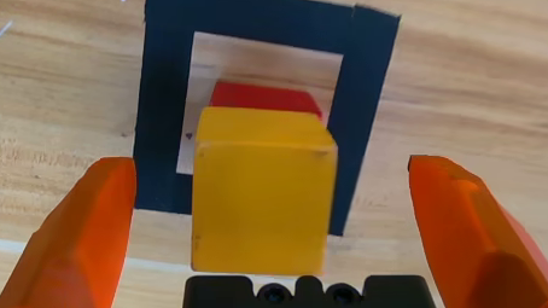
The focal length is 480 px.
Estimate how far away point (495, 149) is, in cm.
21.2
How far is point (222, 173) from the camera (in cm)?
12.8
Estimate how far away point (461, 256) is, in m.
0.113
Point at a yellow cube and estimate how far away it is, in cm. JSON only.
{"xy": [263, 169], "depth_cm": 12.8}
